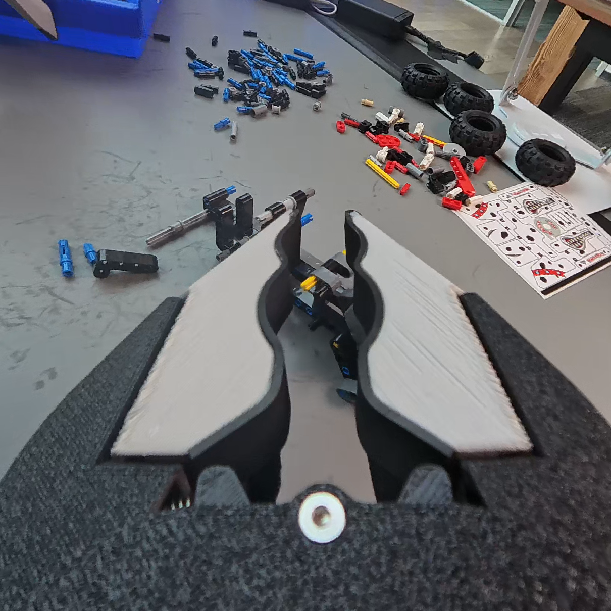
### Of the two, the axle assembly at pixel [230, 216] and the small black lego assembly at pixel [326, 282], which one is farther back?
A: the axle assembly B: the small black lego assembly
A: the axle assembly

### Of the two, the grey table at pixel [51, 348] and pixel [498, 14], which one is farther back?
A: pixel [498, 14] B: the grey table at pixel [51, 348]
A: pixel [498, 14]

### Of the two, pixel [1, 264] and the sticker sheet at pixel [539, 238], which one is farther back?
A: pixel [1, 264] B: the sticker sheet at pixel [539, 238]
B: the sticker sheet at pixel [539, 238]

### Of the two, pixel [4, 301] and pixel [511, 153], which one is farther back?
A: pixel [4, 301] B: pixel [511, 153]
B: pixel [511, 153]

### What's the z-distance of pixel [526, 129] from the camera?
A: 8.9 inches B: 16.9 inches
B: 16.9 inches

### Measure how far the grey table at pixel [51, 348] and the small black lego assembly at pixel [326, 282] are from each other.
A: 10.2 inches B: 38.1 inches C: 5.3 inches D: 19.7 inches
C: 5.3 inches

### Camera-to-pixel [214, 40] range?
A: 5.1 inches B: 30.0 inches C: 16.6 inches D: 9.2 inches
C: 16.6 inches

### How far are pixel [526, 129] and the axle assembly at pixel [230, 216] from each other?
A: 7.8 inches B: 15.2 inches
B: 15.2 inches

